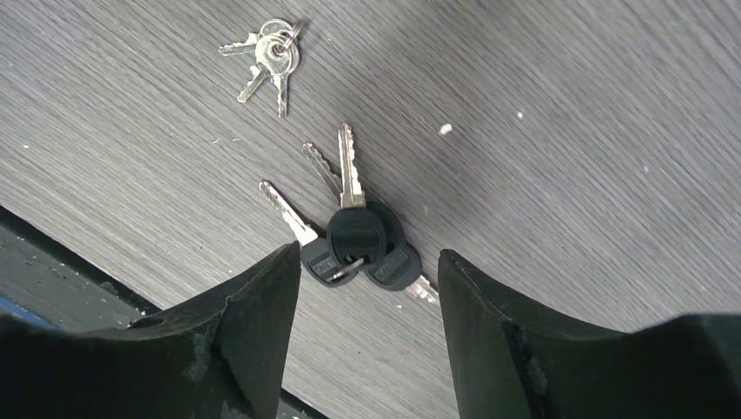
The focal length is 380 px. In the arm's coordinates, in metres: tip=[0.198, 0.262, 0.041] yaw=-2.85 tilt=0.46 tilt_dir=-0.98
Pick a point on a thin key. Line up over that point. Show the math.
Thin key: at (353, 195)
Going straight down, the gripper lands at: (370, 235)
Error right in the picture ≈ -0.008 m
Error up in the picture ≈ 0.014 m
Picture right, in the arm's axes = (cos(yaw), sin(yaw)) = (cos(-2.85), sin(-2.85)) = (-0.958, -0.287)
Picture up, in the arm's axes = (-sin(yaw), cos(yaw)) = (0.287, -0.958)
Move = error right × picture right + error up × picture up = -0.008 × (-0.958, -0.287) + 0.014 × (0.287, -0.958) = (0.012, -0.011) m
Goal = tip + move = (0.198, 0.262) + (0.012, -0.011) = (0.210, 0.251) m
Length of the move = √(0.012² + (-0.011)²) = 0.016 m
Already lined up (within 0.02 m)? 0.016 < 0.02, so yes
